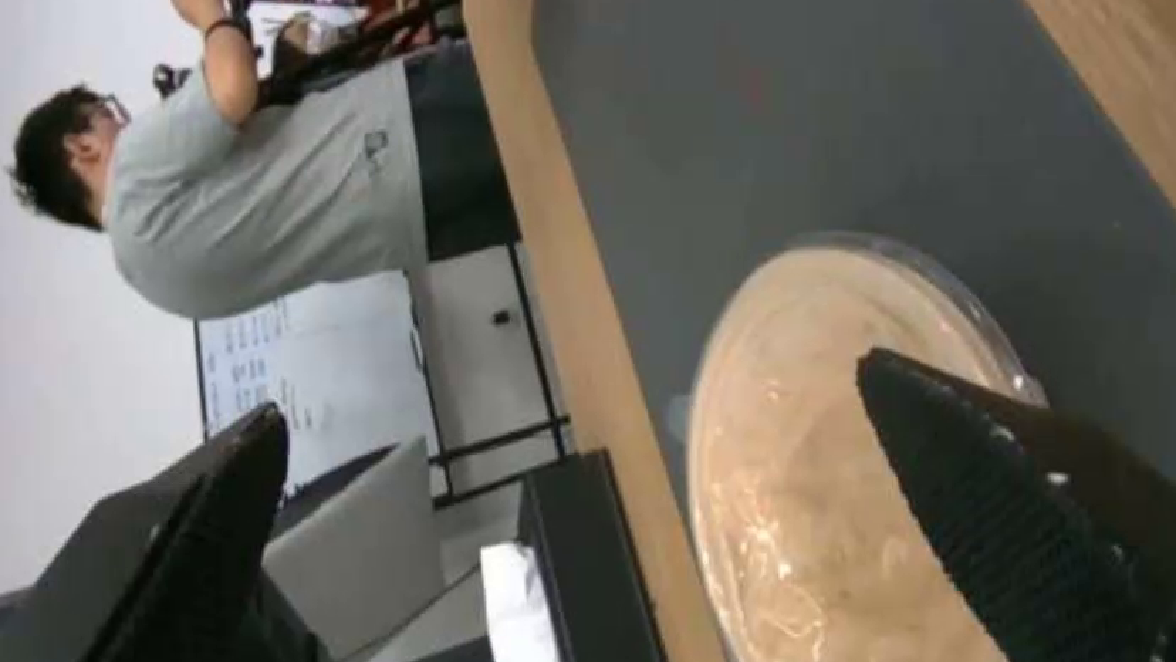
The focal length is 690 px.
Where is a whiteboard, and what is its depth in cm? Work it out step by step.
Location: (328, 353)
Endpoints: (204, 413), (424, 357)
Size in pixels = √((424 − 204)² + (413 − 357)²) = 227 px
Real size ≈ 95.8 cm
Depth = focal length × real size / size in pixels = 690 × 95.8 / 227 = 291.2 cm
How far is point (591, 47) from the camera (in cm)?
60.9
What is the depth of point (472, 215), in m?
1.48
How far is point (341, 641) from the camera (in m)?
1.90
